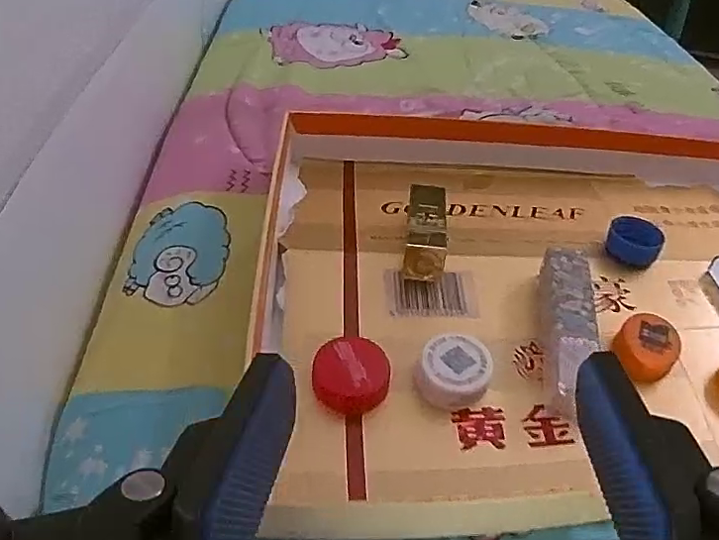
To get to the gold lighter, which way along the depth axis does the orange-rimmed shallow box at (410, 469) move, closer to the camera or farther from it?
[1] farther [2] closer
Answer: 1
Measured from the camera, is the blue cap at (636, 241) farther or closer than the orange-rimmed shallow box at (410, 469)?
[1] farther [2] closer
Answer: 1
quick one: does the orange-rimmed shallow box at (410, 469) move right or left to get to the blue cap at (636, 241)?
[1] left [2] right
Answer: 2
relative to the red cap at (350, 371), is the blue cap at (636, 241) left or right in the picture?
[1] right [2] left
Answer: 1
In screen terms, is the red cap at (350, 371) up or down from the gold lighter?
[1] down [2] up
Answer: 1
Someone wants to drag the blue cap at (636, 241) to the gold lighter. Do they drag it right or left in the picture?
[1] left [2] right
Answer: 1
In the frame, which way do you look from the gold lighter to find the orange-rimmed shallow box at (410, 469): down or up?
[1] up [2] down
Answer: 2
